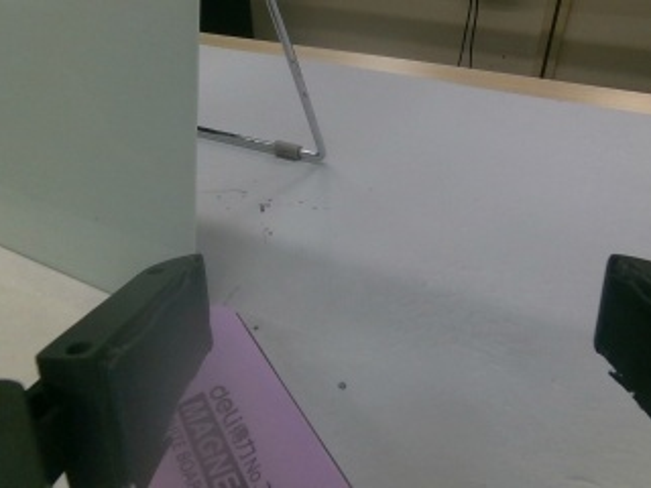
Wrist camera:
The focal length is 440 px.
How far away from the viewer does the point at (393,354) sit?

174 mm

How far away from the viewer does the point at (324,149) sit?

286 mm

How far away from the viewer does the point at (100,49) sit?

174 mm

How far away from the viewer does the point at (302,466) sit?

119 mm

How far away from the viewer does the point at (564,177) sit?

260 mm

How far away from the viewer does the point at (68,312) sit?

207 mm

